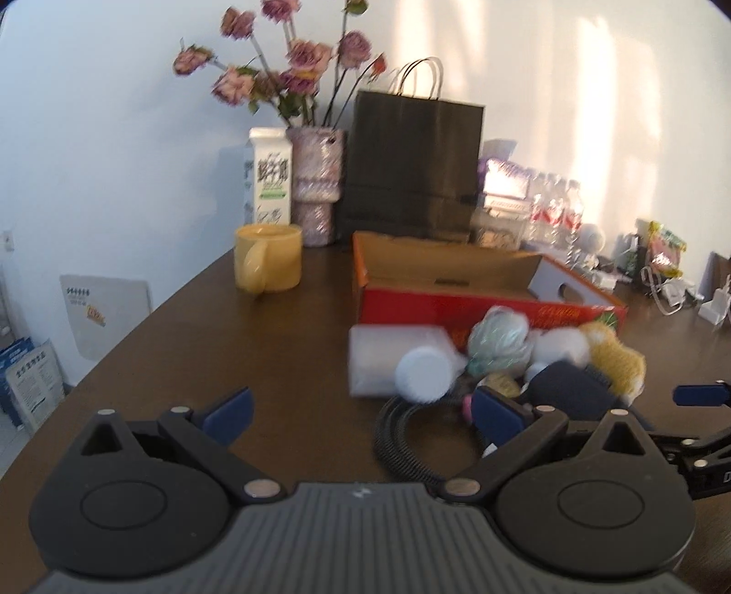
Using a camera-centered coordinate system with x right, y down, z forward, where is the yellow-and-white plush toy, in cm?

(25.4, 5.9, 25.3)

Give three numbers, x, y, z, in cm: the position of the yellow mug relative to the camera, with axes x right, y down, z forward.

(-12.1, -6.7, 42.0)

